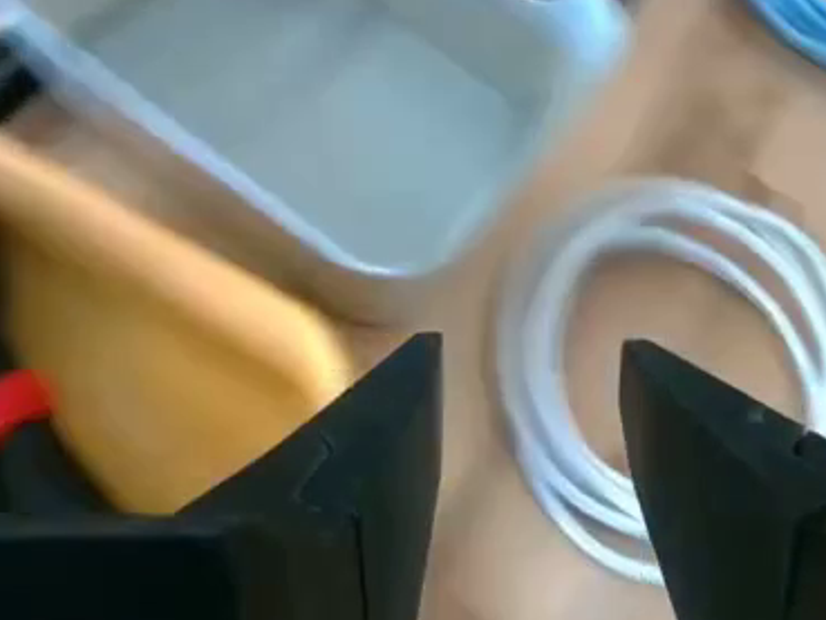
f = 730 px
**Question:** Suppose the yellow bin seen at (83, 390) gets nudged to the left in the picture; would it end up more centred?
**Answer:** no

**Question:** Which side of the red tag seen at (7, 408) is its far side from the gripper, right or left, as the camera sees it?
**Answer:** left

